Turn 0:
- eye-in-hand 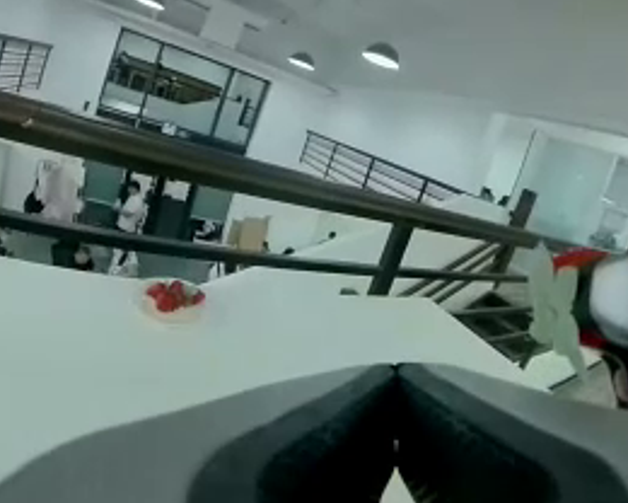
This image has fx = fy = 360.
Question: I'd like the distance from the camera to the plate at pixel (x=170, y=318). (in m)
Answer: 0.63 m.

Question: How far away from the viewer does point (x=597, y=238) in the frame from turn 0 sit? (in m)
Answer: 4.59 m.

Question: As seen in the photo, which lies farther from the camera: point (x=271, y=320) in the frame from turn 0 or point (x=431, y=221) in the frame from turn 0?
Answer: Point (x=431, y=221) in the frame from turn 0.

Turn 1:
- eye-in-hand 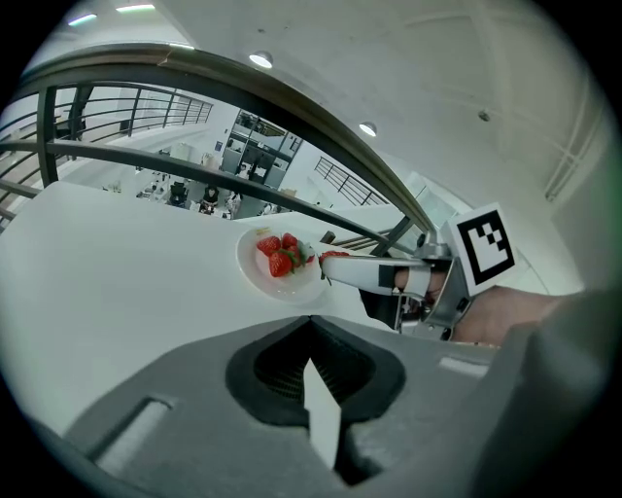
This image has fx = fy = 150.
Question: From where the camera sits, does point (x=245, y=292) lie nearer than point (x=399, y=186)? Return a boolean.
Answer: True

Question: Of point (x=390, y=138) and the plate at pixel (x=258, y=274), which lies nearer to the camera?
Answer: The plate at pixel (x=258, y=274).

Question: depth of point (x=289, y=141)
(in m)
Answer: 6.01 m.

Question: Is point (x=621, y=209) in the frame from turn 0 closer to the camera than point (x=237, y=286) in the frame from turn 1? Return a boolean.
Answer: False

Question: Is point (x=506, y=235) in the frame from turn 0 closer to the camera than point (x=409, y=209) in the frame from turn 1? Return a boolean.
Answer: False

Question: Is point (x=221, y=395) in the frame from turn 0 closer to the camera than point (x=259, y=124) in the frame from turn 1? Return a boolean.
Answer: True

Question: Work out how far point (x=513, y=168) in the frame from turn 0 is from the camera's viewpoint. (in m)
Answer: 5.20 m.

